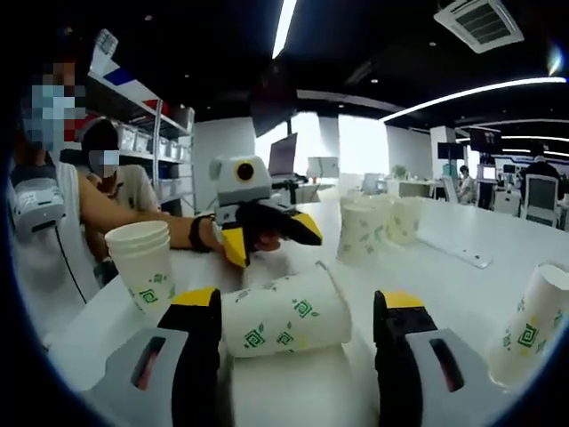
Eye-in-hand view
(1) Compute the depth of the spot at 244,140 in camera coordinates. Round it.
Solution: Depth: 14 feet.
(2) how far away is the spot at 378,166 from the camera in this shot
Round it.
Solution: It's roughly 15 feet from the lens.
(3) between the spot at 403,286 and the spot at 392,77 which is further from camera
Solution: Farther: the spot at 392,77
(4) How far is the spot at 244,140 located from the spot at 236,336? Round it.
Solution: Roughly 15 feet in a straight line.
(5) How much distance separates the camera from the spot at 408,190? Round it.
Solution: Its depth is about 11 feet.
(6) I need the actual distance from the spot at 378,166 to the spot at 392,77, not the on-screen one. Round it.
Solution: It comes to 8 feet.
